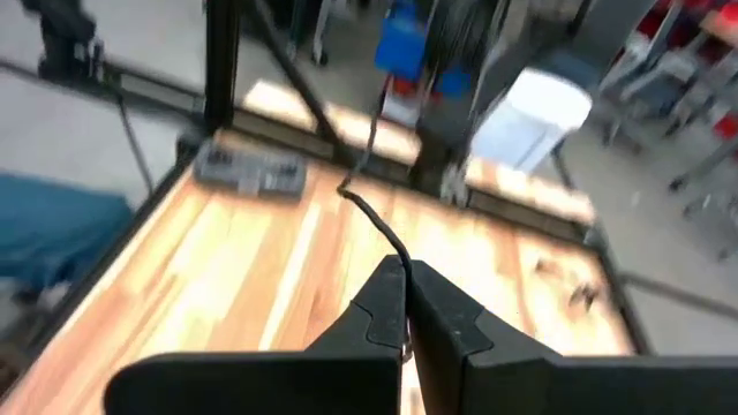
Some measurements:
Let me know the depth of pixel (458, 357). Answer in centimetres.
6.2cm

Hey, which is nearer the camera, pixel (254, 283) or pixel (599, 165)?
pixel (254, 283)

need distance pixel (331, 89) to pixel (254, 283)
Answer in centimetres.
195.9cm

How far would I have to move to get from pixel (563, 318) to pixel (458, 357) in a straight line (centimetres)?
59.6cm

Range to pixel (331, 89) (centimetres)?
223.4cm

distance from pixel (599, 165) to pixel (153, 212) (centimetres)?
301.8cm

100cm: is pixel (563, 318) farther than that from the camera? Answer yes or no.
no

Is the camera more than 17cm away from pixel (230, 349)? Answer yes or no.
yes

